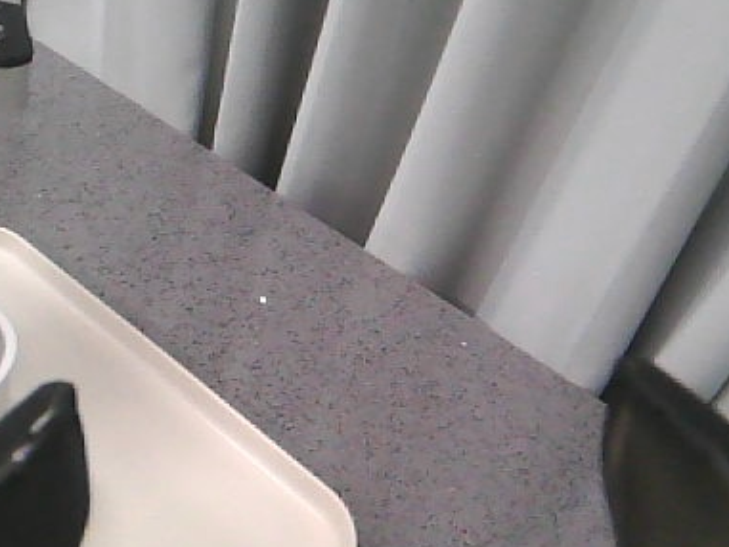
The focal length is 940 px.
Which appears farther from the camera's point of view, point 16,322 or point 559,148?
point 559,148

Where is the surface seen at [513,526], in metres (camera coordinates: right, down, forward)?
(0.078, 0.132, 0.514)

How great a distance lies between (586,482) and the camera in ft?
1.819

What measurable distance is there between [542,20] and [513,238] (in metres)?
0.154

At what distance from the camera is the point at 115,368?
51.2 centimetres

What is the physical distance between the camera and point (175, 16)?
2.209ft

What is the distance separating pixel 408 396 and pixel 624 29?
24.7 cm

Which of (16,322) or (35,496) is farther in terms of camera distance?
(16,322)

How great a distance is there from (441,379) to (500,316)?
9.3 cm

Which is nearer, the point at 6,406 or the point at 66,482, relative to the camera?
the point at 66,482

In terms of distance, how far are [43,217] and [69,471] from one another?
524mm

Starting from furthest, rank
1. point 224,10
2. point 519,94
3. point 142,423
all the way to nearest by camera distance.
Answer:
1. point 224,10
2. point 519,94
3. point 142,423

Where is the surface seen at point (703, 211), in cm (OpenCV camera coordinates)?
(19.4, -3.6, 54.7)

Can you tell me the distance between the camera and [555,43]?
561 mm

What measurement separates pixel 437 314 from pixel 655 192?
16.9cm

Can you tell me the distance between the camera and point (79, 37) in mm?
741

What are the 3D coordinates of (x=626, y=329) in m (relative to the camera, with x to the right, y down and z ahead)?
(0.162, 0.034, 0.595)

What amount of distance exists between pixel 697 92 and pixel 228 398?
30.0 centimetres

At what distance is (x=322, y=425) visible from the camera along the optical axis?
0.527 metres

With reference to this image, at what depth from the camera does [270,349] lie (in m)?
0.562

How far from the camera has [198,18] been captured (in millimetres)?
674

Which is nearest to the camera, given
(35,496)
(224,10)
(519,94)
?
(35,496)

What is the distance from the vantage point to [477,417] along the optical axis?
56.9 cm
